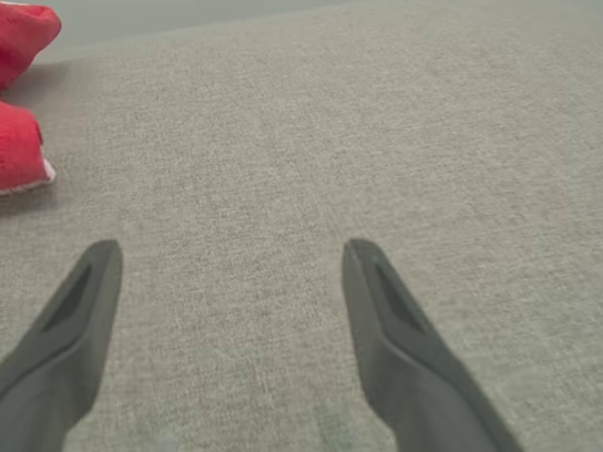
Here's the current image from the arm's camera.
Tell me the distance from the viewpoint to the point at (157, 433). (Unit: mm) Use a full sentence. The point at (157, 433) is at a depth of 134 mm.
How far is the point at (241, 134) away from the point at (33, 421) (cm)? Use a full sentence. The actual distance between the point at (241, 134) and the point at (33, 421) is close to 17.7 cm.
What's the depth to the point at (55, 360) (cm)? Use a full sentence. The point at (55, 360) has a depth from the camera of 7.4 cm.
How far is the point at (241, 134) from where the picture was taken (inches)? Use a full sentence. The point at (241, 134) lies at roughly 9.1 in from the camera.
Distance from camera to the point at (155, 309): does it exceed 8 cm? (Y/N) Y.
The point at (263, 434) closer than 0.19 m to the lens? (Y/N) Y.
